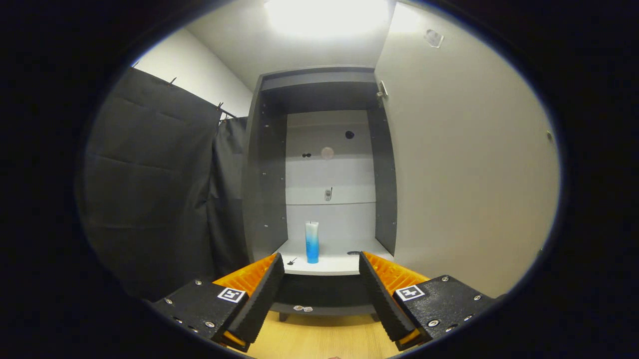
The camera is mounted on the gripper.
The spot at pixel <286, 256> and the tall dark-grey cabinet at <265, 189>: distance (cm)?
22.8
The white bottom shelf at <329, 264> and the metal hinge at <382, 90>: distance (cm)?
55.1
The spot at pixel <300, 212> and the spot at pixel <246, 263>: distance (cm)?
58.4
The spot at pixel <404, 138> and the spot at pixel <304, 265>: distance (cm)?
41.3
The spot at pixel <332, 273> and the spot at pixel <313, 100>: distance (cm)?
62.3
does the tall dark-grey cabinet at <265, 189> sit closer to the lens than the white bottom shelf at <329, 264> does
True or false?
False
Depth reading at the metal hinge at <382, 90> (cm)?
36.1
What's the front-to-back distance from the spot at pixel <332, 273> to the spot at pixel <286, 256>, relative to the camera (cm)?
10.3
